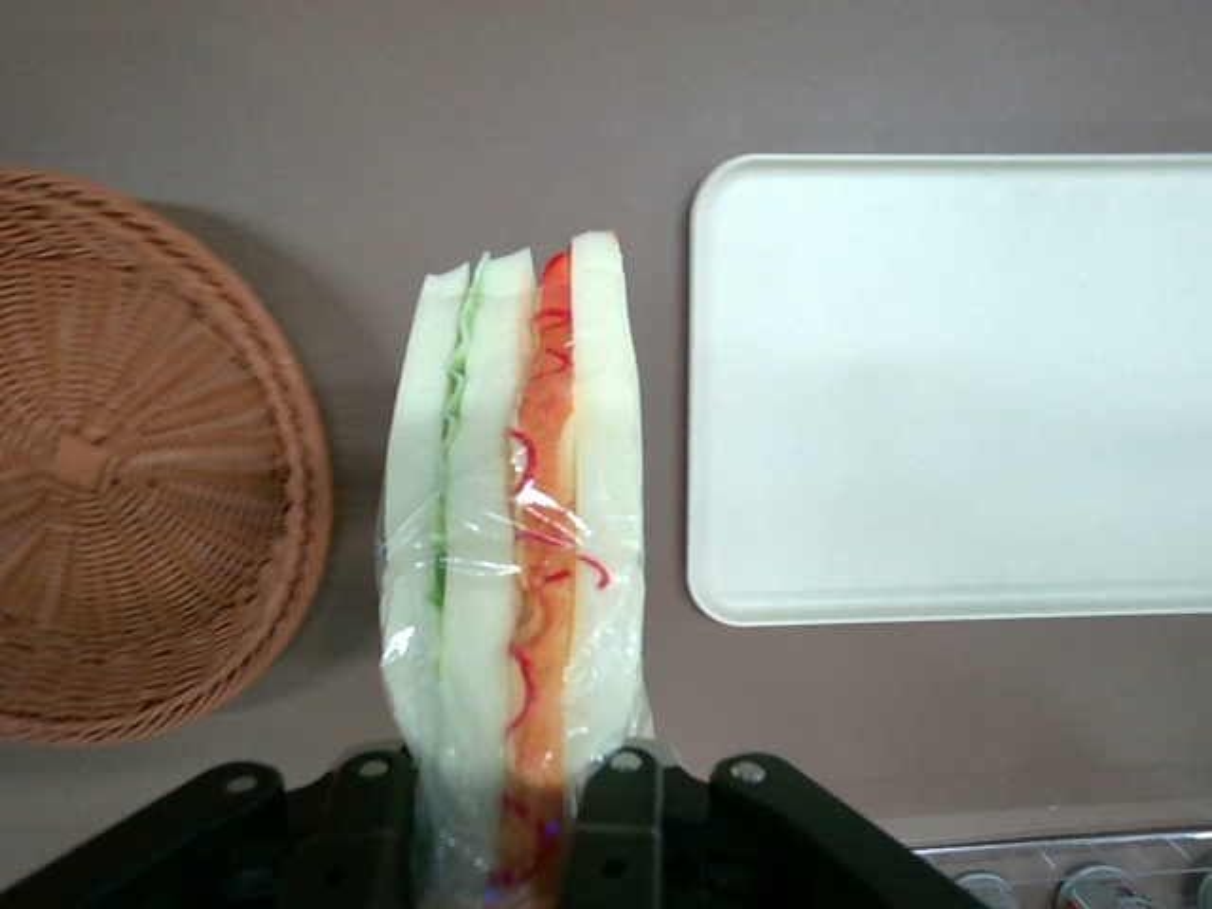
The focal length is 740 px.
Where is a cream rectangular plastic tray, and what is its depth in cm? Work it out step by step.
Pixel: (953, 351)
Opposite edges: (949, 158), (949, 618)
Span in pixels = 618 − 158 = 460 px
Actual span ≈ 26.8 cm
Distance from the camera = focal length × actual span ÷ span in pixels = 740 × 26.8 ÷ 460 = 43.1 cm
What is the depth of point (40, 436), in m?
0.393
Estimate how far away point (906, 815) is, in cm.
48.8
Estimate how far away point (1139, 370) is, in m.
0.424
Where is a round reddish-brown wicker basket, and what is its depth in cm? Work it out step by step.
Pixel: (165, 481)
Opposite edges: (165, 222), (165, 728)
Span in pixels = 728 − 222 = 506 px
Actual span ≈ 26.0 cm
Distance from the camera = focal length × actual span ÷ span in pixels = 740 × 26.0 ÷ 506 = 38.0 cm
